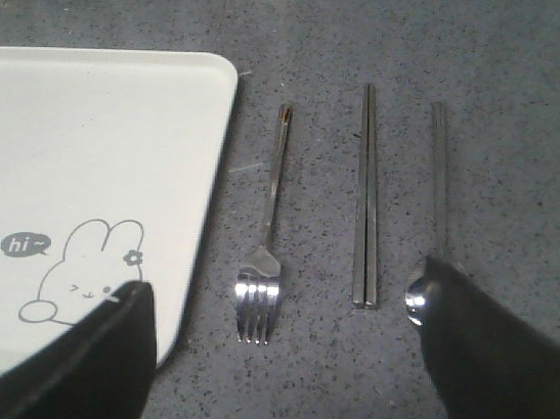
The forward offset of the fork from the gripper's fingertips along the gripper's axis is 15.4 cm.
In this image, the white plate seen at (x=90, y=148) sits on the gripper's left.
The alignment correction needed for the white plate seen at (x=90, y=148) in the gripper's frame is 14.3 cm to the left and 4.0 cm down.
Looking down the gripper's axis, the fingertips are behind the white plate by 25.2 cm.
